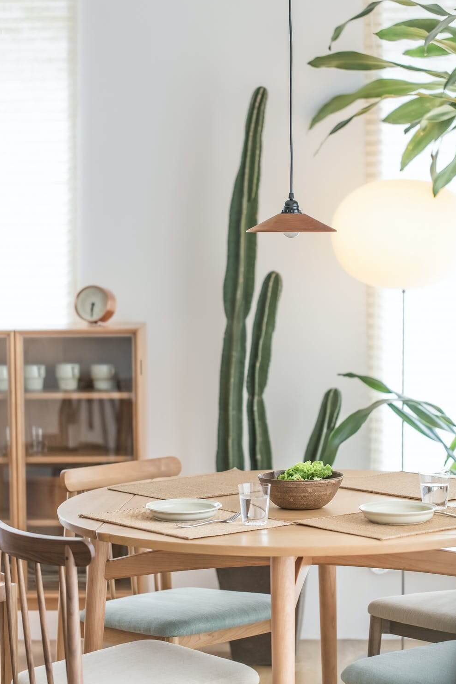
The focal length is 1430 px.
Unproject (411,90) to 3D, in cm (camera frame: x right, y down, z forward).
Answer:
(73, -100, 572)

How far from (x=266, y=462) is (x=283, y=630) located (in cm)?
281

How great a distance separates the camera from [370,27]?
6.46 meters

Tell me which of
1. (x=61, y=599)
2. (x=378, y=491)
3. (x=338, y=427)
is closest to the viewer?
(x=61, y=599)

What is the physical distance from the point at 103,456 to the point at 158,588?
1238mm

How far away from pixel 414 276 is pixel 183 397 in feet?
5.09

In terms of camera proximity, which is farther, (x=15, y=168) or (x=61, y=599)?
(x=15, y=168)

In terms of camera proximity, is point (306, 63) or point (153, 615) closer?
point (153, 615)

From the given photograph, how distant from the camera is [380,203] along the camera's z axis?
537cm

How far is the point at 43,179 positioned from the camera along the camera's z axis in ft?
22.1

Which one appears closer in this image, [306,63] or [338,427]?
[338,427]

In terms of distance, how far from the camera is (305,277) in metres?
6.51

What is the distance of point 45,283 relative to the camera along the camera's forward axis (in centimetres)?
674

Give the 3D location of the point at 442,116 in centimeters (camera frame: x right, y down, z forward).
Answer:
(83, -87, 555)

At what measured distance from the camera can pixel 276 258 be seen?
652cm

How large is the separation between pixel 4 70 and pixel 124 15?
0.63 meters

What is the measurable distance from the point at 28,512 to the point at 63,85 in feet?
6.59

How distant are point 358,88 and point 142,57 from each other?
39.5 inches

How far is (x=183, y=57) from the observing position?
6559mm

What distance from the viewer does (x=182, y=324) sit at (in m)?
6.59

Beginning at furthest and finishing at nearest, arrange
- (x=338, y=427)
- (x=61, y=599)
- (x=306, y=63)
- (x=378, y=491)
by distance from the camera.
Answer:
(x=306, y=63) → (x=338, y=427) → (x=378, y=491) → (x=61, y=599)

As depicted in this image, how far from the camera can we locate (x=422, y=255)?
17.5 feet

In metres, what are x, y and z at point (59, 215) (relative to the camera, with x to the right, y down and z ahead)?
(-0.79, -0.60, 6.73)
